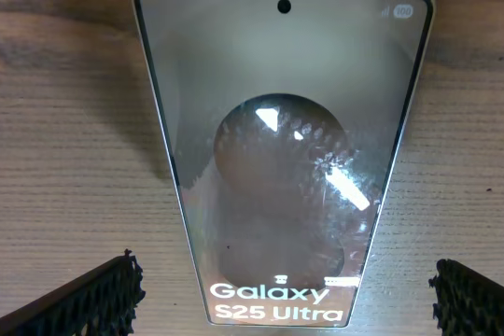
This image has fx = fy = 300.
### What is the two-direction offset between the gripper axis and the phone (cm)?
Left by 0.2 cm / up by 5.8 cm.

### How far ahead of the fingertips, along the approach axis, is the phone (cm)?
1.9 cm.

